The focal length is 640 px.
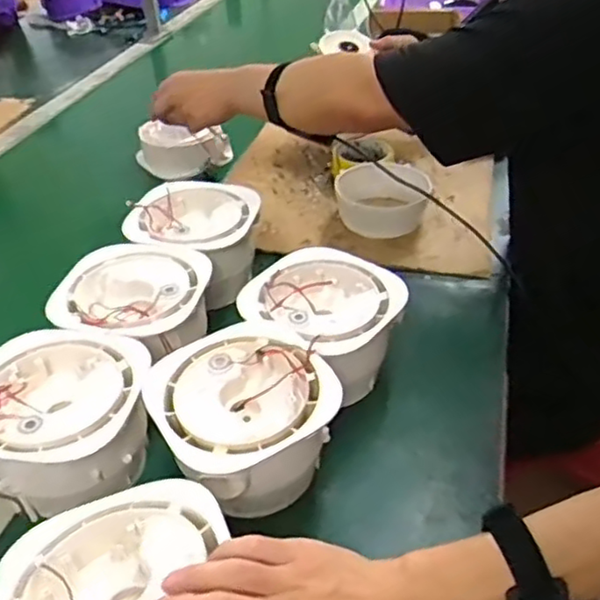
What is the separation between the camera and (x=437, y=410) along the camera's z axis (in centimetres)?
61.2

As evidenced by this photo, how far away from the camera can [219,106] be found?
89.6cm

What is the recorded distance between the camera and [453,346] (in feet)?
2.168

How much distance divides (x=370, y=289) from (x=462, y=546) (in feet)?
0.950

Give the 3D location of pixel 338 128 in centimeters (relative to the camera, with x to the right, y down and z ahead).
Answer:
(4.7, -20.6, 77.8)

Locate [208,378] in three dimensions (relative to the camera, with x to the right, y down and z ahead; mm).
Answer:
(-74, 64, 527)

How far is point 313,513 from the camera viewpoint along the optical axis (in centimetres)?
53.6

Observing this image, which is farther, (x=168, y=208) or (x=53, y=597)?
(x=168, y=208)

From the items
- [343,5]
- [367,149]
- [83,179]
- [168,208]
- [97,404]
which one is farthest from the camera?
[83,179]

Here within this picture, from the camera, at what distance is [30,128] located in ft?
3.916

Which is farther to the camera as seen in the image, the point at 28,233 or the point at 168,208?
the point at 28,233

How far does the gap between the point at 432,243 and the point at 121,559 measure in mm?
554

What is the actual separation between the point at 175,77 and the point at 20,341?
48.3cm

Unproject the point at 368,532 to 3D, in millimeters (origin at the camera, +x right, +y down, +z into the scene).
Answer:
(57, 192, 525)

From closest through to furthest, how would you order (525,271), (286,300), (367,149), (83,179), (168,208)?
(286,300), (168,208), (525,271), (367,149), (83,179)

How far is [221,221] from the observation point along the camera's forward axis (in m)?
0.751

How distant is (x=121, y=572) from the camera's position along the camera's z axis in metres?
0.424

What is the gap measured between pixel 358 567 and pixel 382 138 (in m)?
0.753

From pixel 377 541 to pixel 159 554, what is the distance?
19.5 centimetres

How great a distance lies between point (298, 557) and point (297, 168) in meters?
0.742

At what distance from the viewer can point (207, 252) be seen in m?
0.674

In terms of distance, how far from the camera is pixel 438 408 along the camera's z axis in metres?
0.616

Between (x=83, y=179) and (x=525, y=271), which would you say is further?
(x=83, y=179)
